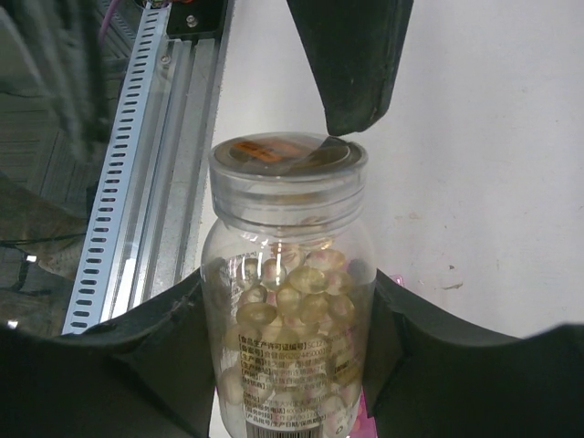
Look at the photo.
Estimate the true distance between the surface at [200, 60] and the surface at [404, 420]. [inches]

17.0in

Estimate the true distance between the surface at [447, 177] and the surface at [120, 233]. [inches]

12.8in

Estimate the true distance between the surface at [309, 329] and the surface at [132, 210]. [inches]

13.2in

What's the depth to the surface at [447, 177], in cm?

32.0cm

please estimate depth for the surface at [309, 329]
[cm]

8.6cm

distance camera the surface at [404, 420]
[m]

0.079m

